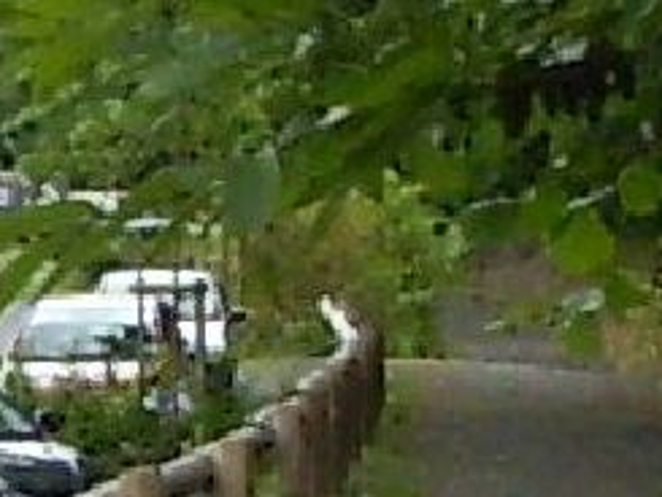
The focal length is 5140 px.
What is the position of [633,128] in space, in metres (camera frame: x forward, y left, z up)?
(5.96, -0.34, 0.14)

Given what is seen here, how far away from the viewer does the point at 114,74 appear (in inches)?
217

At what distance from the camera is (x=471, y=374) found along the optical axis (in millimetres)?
38780

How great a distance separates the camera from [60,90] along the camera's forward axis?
549cm

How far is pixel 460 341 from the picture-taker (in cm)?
4505

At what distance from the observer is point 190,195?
5.54 meters

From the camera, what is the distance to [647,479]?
1066 inches

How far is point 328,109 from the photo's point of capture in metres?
5.51

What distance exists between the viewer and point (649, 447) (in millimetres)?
29459

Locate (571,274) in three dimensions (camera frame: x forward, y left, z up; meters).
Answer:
(6.13, -0.28, -0.03)

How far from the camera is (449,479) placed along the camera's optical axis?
26899mm
